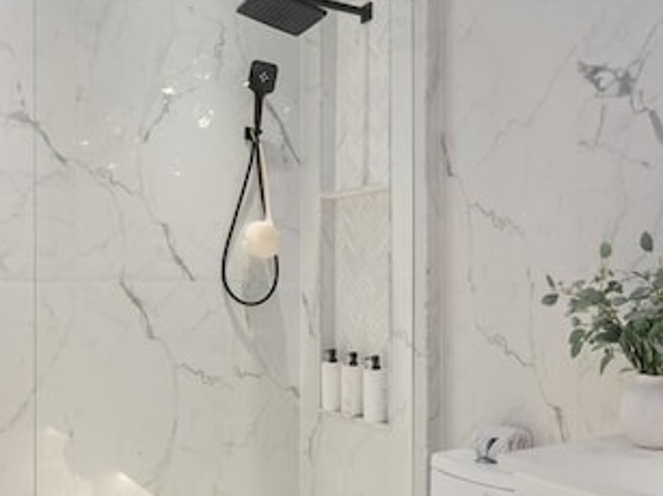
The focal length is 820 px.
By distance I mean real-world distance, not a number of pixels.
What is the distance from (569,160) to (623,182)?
19cm

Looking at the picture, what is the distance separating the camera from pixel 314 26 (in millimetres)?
2427

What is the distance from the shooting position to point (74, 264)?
84.7 inches

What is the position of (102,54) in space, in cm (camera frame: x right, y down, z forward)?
(-60, -51, 218)

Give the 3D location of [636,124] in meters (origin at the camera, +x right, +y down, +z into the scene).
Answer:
(0.70, -0.29, 1.84)

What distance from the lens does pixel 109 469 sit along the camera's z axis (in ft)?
7.22

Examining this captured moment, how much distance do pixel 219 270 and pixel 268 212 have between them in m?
0.22

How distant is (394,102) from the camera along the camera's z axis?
254cm

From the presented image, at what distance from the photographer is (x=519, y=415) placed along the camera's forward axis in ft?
7.15

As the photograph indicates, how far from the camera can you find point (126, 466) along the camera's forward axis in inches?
87.3

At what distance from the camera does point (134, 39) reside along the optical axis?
2199mm

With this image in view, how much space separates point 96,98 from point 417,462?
55.2 inches

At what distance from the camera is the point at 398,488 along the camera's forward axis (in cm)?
250

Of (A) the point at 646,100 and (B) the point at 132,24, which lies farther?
(B) the point at 132,24

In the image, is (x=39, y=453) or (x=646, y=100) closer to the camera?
(x=646, y=100)

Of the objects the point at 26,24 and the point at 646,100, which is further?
the point at 26,24

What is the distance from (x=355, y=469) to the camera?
2.51 metres

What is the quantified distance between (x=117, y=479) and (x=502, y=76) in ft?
4.96

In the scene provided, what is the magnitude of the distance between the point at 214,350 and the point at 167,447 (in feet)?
0.95

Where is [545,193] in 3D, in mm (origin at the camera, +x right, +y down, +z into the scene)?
(559, -144, 2100)

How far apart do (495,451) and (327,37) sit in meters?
1.29
